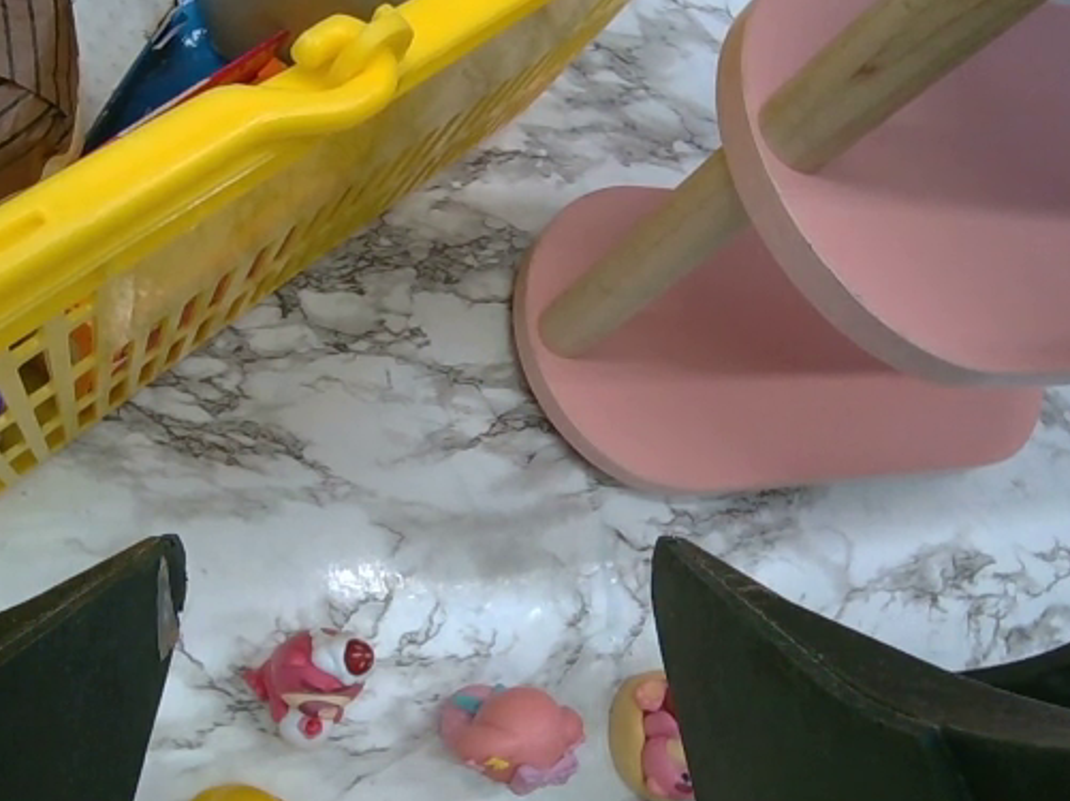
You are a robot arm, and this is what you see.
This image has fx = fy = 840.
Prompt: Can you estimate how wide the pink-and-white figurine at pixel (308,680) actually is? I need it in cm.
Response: 3.8

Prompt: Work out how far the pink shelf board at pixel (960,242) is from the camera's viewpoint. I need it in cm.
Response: 30.1

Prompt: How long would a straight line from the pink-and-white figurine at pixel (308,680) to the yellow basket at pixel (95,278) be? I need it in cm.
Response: 20.2

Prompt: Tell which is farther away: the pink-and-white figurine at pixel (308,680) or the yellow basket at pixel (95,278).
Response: pink-and-white figurine

